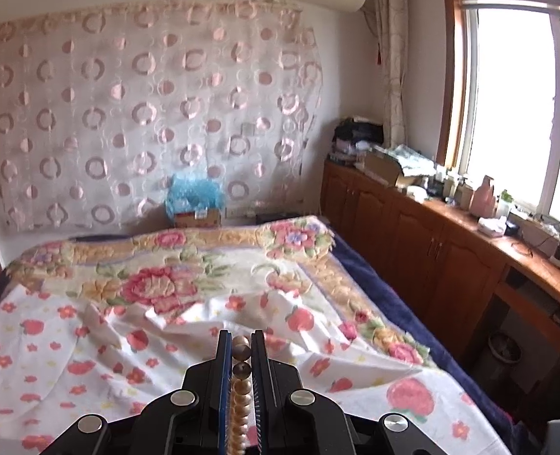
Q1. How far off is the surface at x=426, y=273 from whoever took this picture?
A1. 1444 millimeters.

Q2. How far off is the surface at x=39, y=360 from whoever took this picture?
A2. 520 millimeters.

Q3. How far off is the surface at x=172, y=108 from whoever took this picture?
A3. 1688 millimeters.

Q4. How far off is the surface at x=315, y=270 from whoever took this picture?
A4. 1184 millimeters.

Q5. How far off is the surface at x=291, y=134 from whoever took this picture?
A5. 2031 millimeters.

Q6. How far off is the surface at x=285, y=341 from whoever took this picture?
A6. 698 millimeters.

